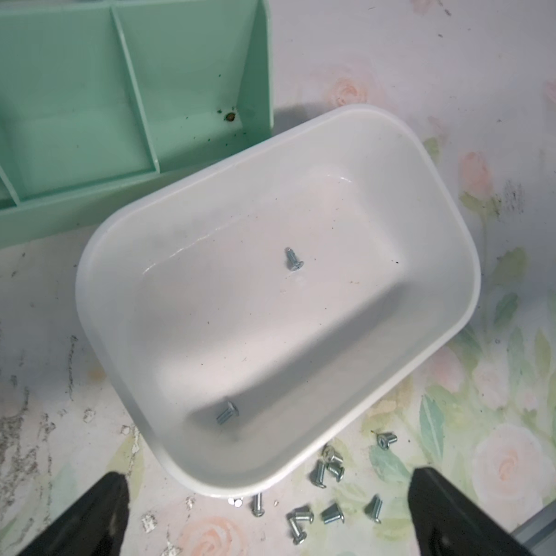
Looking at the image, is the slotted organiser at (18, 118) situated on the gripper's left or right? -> Confirmed: left.
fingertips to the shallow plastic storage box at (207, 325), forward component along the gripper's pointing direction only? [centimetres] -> 13.6 centimetres.
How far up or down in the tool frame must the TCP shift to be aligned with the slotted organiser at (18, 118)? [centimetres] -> The TCP, moving up or down in gripper coordinates to center on the slotted organiser at (18, 118), needs to go 9.2 centimetres up.
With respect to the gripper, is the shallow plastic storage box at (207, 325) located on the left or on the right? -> My answer: left.
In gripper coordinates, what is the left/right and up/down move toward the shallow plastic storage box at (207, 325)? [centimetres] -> Go 4.8 centimetres to the left and 3.7 centimetres down.
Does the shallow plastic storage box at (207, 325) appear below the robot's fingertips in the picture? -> No.
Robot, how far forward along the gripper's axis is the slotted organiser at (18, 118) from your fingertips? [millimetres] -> It's 154 millimetres.
